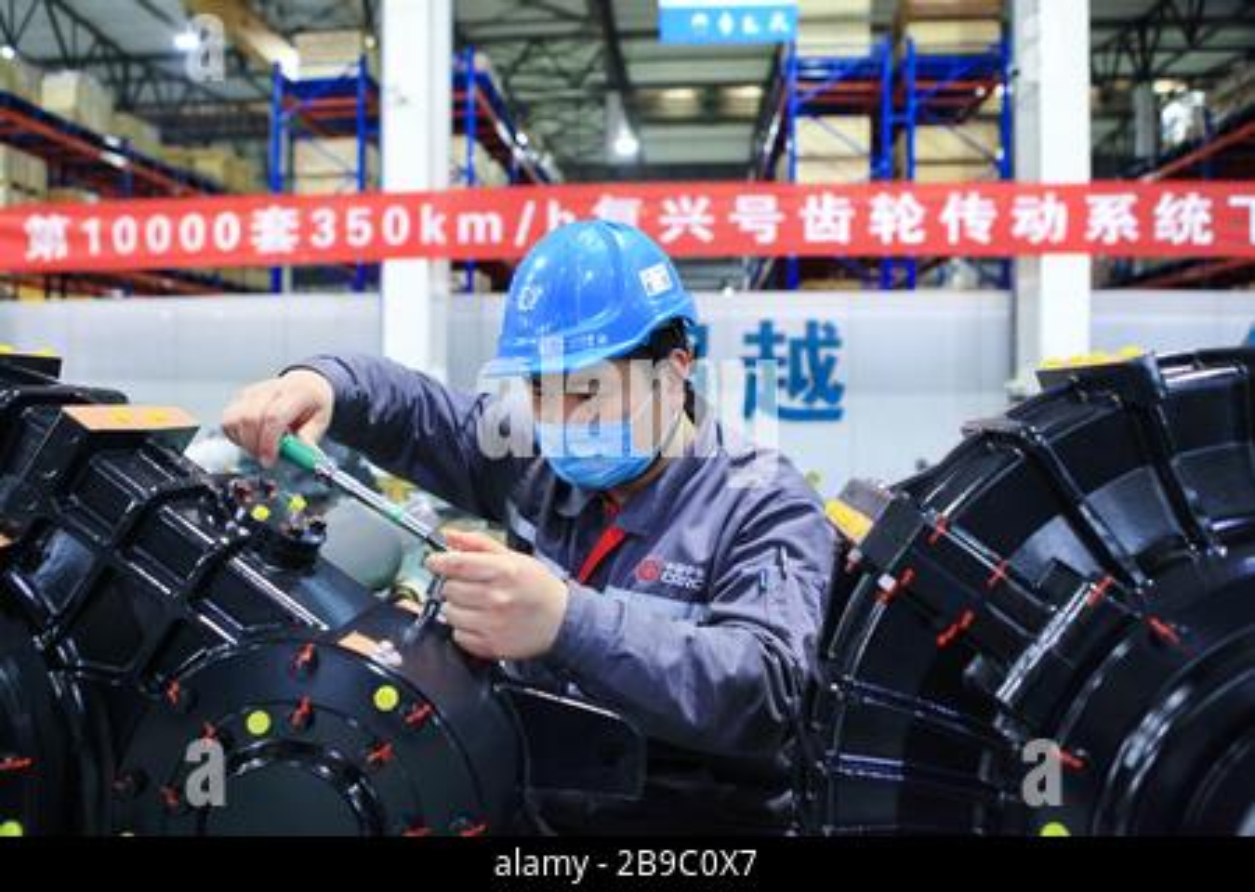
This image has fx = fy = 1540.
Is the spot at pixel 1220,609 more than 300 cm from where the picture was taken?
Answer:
no
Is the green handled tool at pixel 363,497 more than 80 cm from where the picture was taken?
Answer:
yes
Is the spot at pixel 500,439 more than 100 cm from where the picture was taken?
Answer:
yes
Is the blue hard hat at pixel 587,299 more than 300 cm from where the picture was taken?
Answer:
no
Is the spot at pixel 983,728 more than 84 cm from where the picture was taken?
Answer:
yes
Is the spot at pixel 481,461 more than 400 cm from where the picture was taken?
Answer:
no
